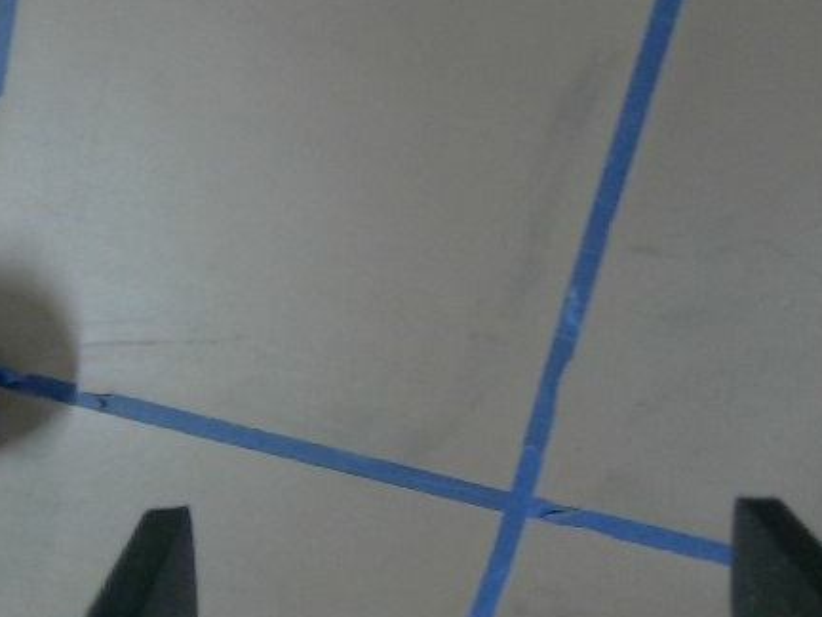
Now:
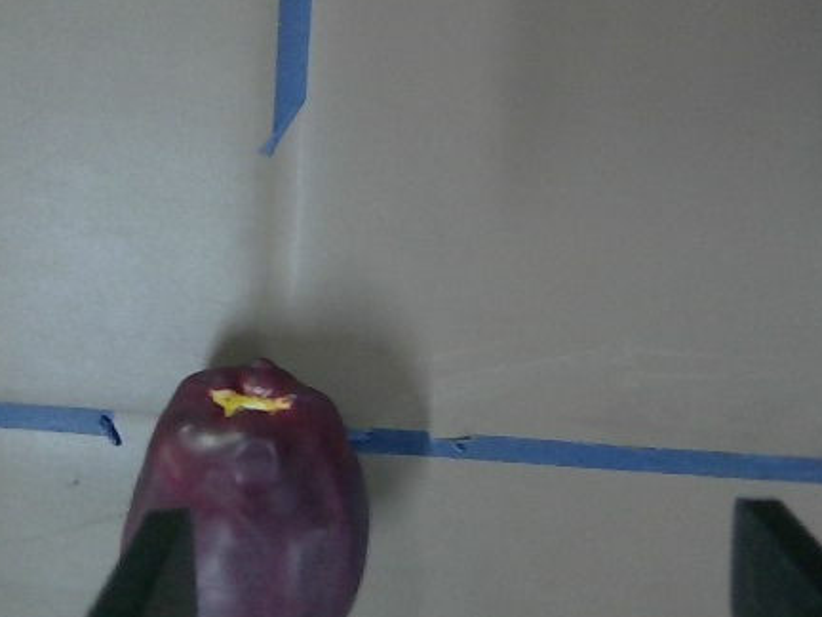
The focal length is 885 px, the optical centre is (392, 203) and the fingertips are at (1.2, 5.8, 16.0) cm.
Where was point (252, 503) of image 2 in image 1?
out of view
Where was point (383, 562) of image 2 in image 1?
[9, 485]
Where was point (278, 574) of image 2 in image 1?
out of view
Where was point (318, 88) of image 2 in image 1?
[14, 87]
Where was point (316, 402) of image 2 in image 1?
out of view
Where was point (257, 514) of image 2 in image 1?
out of view
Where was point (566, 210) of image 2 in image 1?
[208, 220]
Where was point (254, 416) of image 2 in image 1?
out of view
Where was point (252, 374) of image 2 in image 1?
out of view
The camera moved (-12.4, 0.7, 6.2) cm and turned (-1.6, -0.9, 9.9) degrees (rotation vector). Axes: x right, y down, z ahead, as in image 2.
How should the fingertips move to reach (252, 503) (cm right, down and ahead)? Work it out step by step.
In image 1: out of view, so can't triangulate
Estimated depth ≈ 26.0 cm
Right of the camera = (x − centre x) × depth ÷ focal length = (252 − 392) × 26.0 ÷ 885 = -4.1 cm
Down from the camera = (y − centre y) × depth ÷ focal length = (503 − 203) × 26.0 ÷ 885 = 8.8 cm
Offset = (right, down, depth) − fingertips = (-4.1, 8.8, 26.0) − (1.2, 5.8, 16.0) = (-5.3, 3.0, 10.0) cm
Would the fingertips close on that exact spot? no
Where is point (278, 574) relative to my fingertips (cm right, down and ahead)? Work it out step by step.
In image 1: out of view, so can't triangulate
Estimated depth ≈ 26.3 cm
Right of the camera = (x − centre x) × depth ÷ focal length = (278 − 392) × 26.3 ÷ 885 = -3.4 cm
Down from the camera = (y − centre y) × depth ÷ focal length = (574 − 203) × 26.3 ÷ 885 = 11.0 cm
Offset = (right, down, depth) − fingertips = (-3.4, 11.0, 26.3) − (1.2, 5.8, 16.0) = (-4.6, 5.2, 10.3) cm
Would the fingertips close on that exact spot? no
